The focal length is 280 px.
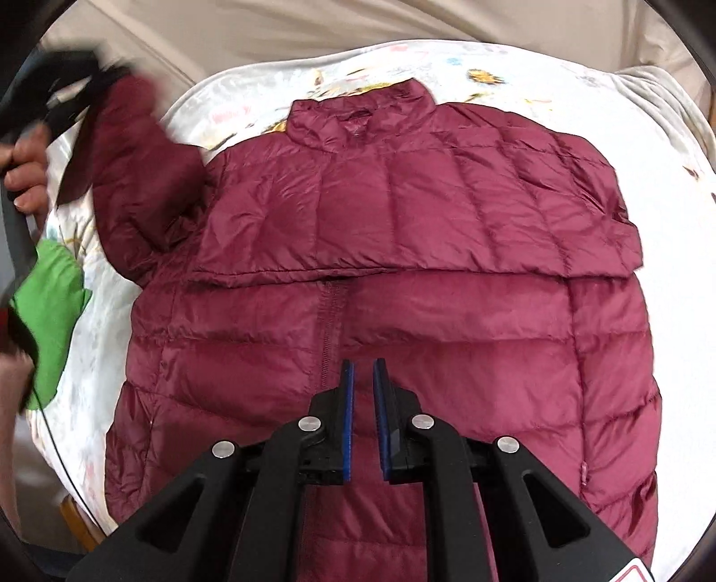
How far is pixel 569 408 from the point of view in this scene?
0.400 feet

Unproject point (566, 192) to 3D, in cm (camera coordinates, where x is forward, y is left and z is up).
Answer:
(17.7, -18.0, 9.8)

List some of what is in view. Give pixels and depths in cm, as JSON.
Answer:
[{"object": "maroon quilted puffer jacket", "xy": [385, 285], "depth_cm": 18.0}]

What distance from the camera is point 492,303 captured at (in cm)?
15.8

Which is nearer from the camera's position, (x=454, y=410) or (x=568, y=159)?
(x=454, y=410)

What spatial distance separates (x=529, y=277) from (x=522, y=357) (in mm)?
59

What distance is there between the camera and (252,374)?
179 mm

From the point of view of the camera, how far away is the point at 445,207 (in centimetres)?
20.6

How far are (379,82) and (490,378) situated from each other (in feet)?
1.38

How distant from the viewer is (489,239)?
0.18m

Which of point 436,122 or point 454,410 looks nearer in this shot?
point 454,410

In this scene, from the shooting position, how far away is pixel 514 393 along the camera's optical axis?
135 mm

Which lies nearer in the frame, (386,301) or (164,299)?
(386,301)

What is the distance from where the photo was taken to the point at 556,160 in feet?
0.62

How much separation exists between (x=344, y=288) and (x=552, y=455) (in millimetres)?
172

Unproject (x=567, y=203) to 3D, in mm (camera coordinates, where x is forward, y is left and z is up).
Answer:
(173, -175, 85)

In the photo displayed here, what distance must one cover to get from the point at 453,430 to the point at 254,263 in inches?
8.06

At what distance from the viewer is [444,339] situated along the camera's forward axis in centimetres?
15.4
